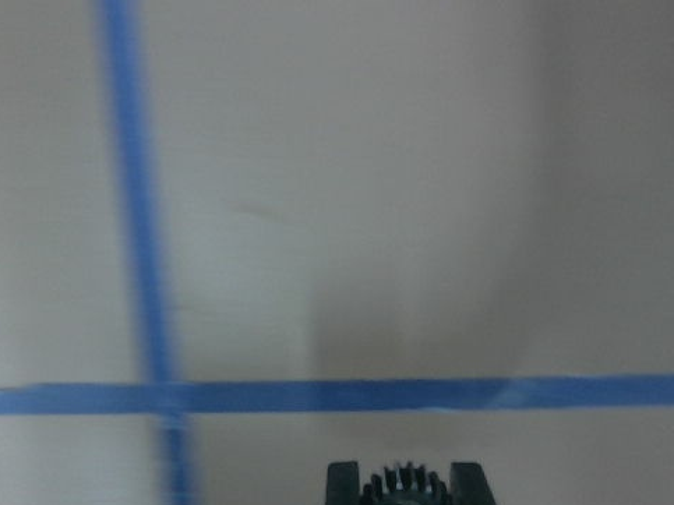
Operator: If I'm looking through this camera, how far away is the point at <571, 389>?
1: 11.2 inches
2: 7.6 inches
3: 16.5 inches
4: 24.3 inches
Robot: 2
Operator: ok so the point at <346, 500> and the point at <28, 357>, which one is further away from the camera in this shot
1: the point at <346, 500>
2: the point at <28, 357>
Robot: 2
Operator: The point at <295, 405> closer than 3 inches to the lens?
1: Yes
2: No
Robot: 2
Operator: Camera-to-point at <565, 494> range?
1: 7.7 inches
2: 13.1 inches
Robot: 1
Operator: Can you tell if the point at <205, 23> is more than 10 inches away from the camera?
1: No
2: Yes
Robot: 1
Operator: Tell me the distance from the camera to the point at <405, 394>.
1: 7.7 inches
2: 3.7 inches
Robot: 1
